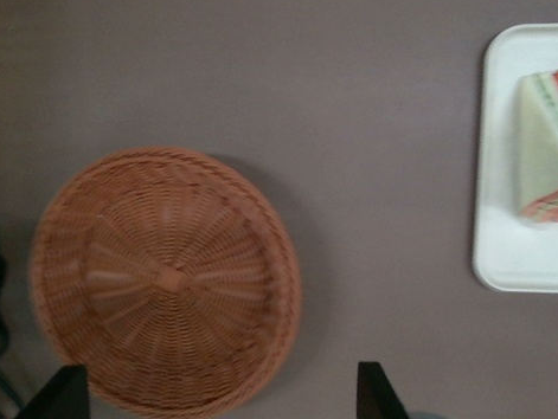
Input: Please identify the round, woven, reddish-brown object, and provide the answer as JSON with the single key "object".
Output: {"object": "basket"}
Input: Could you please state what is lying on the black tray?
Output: The tray is white rather than black, and a wrapped item resembling a sandwich or wrap lies on it.
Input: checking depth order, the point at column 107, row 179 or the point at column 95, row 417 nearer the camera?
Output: the point at column 107, row 179
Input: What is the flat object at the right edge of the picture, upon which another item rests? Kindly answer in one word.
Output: Tray
